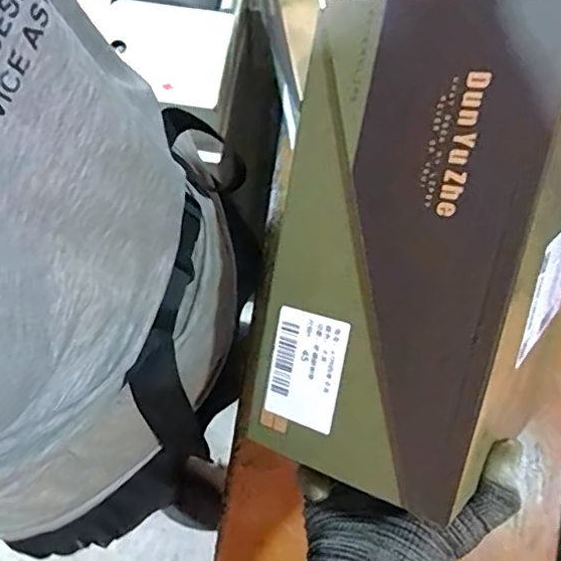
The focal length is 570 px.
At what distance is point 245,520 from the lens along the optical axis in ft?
1.96

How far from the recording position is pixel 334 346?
12.35 inches

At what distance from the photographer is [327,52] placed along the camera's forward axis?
30.8 centimetres

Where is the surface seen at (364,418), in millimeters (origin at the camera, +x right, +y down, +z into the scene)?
(44, 76, 305)

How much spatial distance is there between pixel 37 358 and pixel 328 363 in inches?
5.97

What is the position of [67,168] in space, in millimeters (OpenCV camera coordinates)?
(-100, -51, 267)

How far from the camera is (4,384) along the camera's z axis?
0.815ft

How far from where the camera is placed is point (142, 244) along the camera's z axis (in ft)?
1.04

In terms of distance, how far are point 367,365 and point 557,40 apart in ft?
0.55

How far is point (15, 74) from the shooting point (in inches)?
9.11

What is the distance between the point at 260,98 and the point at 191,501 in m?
0.89

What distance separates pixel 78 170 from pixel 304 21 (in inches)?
17.77

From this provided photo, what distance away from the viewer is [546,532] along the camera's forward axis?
0.60 meters

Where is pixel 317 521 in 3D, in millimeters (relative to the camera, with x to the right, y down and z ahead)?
(24, 160, 366)

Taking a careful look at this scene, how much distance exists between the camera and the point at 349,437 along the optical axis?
30.9 centimetres

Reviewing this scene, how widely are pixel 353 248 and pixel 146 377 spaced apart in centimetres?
15.0

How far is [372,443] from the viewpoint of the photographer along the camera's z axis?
30.2 centimetres

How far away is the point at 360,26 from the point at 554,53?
0.09 meters
